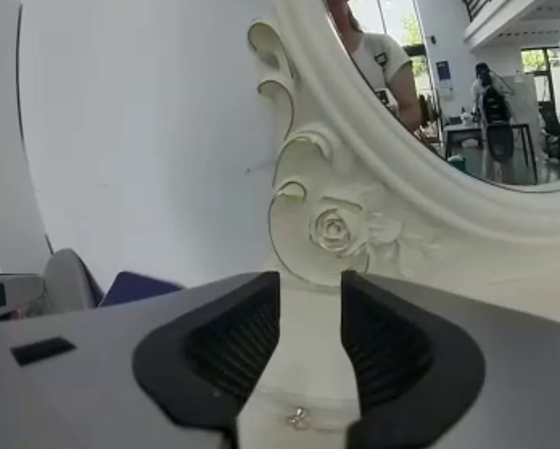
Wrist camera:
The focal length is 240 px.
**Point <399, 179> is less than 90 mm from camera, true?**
No

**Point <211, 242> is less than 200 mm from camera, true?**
No

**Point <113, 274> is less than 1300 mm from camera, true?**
Yes

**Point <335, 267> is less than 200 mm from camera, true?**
No

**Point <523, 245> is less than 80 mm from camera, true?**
No

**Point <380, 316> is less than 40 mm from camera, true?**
No

